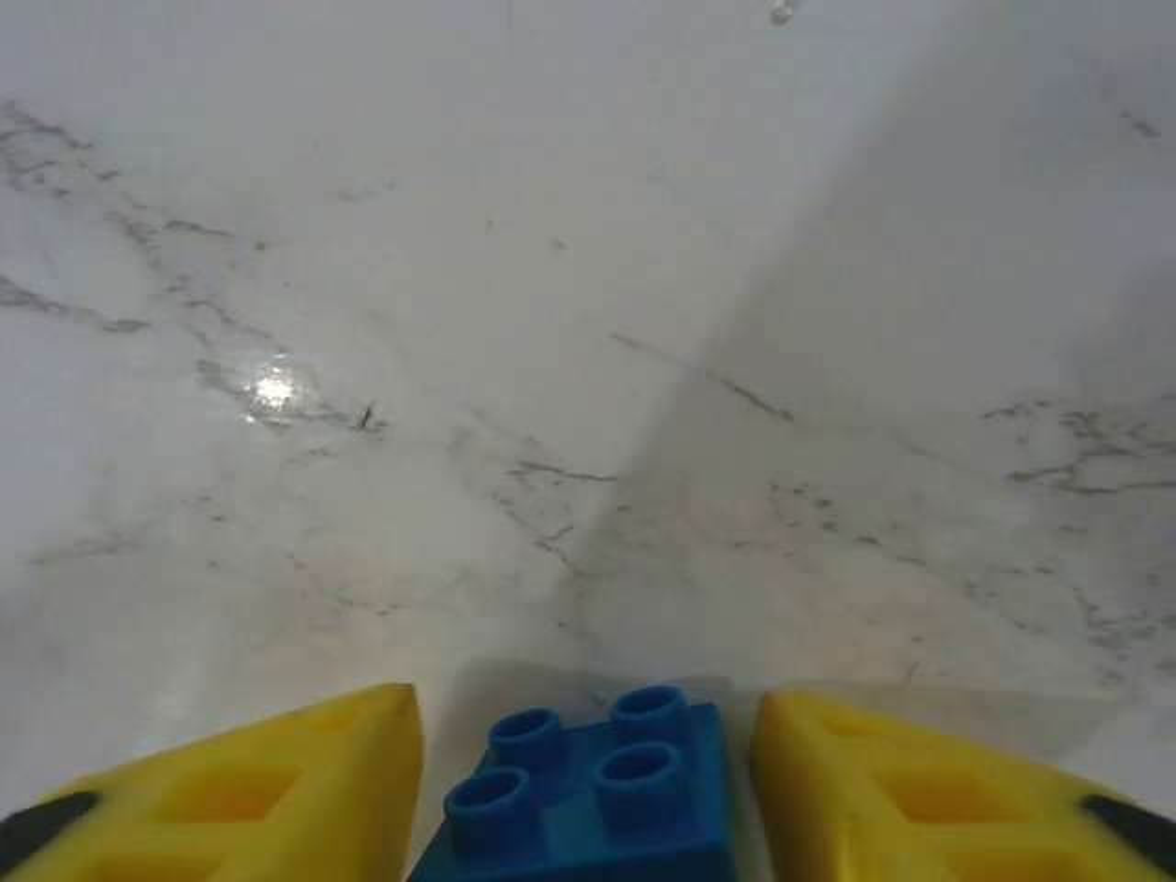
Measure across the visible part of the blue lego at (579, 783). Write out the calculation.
Physical size ≈ 2.8 cm
Opposite edges: (460, 783), (724, 783)
Size in pixels = 724 - 460 = 264 px
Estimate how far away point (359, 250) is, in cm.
9.9
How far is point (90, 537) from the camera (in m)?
0.107
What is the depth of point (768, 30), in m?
0.089
